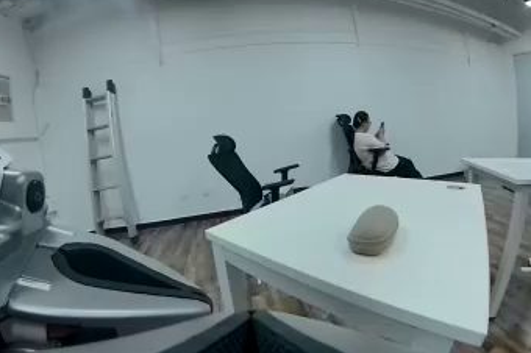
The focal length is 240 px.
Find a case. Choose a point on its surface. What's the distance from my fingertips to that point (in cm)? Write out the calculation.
Where the fingertips would meet: pixel (240, 308), depth ~ 10.7 cm
Case: pixel (372, 228), depth ~ 40.7 cm
Ahead = object depth - fingertip depth = 40.7 - 10.7 = 30.0 cm
Right of the fingertips ~ 22.3 cm
Down from the fingertips ~ 0.5 cm
Distance = sqrt(ahead**2 + right**2 + down**2) = sqrt(30.0**2 + 22.3**2 + 0.5**2) = 37.4 cm
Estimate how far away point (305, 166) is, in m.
2.939
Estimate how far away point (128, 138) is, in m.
2.597
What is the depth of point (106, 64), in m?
2.361
